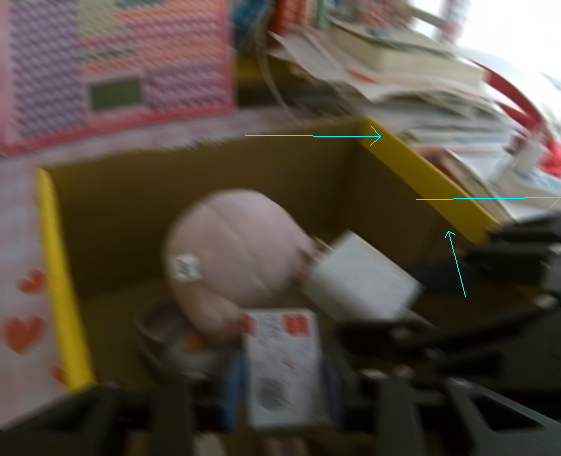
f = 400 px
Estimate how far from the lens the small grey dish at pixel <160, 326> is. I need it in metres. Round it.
0.22
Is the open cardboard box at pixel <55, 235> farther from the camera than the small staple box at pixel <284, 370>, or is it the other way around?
open cardboard box
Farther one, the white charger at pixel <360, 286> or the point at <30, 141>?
point at <30, 141>
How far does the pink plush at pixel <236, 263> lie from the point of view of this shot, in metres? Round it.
0.20
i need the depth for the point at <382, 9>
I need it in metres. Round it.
0.61
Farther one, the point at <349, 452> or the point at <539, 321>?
point at <349, 452>
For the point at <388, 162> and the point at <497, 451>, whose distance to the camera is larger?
point at <388, 162>
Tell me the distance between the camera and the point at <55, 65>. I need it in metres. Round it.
0.39
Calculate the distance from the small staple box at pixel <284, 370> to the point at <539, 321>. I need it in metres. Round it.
0.10
